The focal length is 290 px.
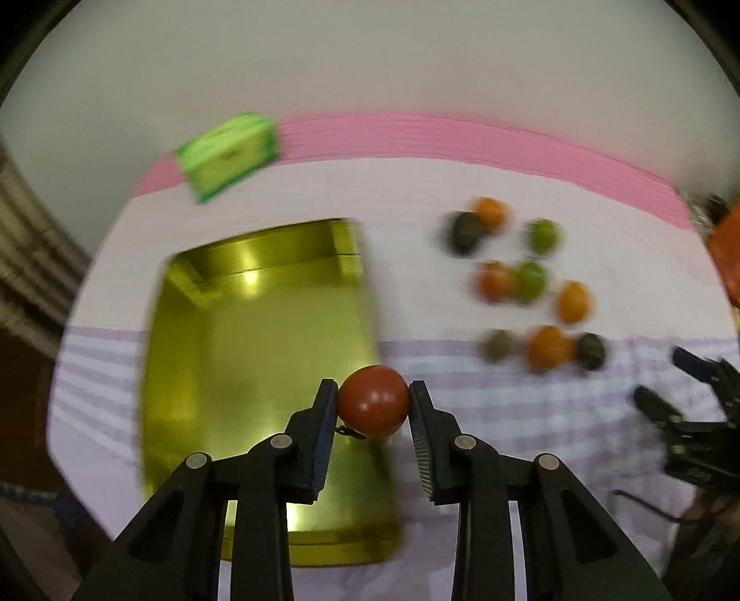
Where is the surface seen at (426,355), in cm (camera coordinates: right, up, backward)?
(4.1, -3.2, -21.1)

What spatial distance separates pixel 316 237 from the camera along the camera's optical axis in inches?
8.90

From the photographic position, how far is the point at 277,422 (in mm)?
189

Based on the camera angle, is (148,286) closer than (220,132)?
Yes

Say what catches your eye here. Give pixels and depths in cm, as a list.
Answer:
- red tomato (373, 400): 10.5 cm
- gold-lined toffee tin (259, 324): 22.4 cm

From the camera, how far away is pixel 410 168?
318mm

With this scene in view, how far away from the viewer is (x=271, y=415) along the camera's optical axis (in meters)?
0.191

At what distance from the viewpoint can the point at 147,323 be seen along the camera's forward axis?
22.8cm

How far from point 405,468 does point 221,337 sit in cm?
18.0

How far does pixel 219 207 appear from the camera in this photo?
30.0 cm

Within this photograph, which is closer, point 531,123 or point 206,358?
point 206,358

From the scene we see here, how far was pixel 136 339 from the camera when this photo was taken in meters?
0.220

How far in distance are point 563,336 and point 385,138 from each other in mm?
343

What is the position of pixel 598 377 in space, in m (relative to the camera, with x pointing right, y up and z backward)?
(0.208, -0.059, -0.193)

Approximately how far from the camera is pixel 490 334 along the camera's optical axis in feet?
0.659

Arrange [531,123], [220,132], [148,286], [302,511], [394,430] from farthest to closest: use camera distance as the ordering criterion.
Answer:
[531,123], [220,132], [148,286], [302,511], [394,430]

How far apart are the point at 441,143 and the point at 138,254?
44.6 centimetres

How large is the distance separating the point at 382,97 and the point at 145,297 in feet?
1.460
